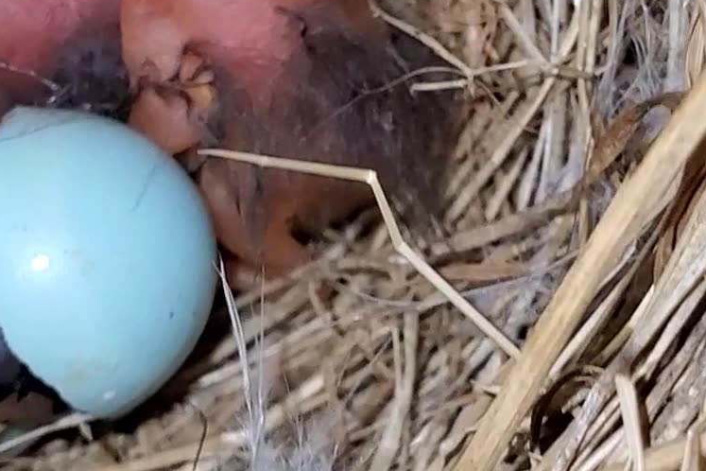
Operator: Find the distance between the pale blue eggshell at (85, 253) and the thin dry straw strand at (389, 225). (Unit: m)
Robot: 0.017 m
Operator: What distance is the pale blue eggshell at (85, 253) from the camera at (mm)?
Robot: 113 mm
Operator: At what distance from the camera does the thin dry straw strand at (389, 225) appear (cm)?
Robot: 11.3 cm
